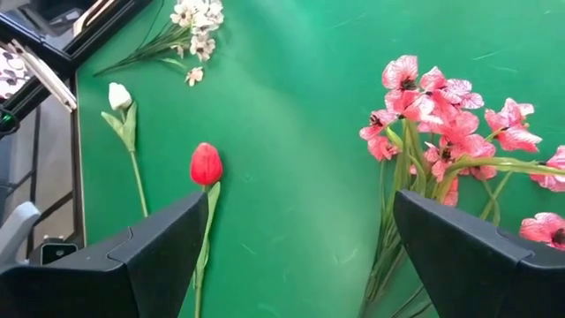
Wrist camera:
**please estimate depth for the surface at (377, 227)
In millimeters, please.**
243 mm

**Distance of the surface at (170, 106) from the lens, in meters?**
0.419 m

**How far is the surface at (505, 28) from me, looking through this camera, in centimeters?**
25.2 cm

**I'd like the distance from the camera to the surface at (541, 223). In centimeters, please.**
18.1 cm

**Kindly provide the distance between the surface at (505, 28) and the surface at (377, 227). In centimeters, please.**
20.9 cm

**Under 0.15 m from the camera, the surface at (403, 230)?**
Yes

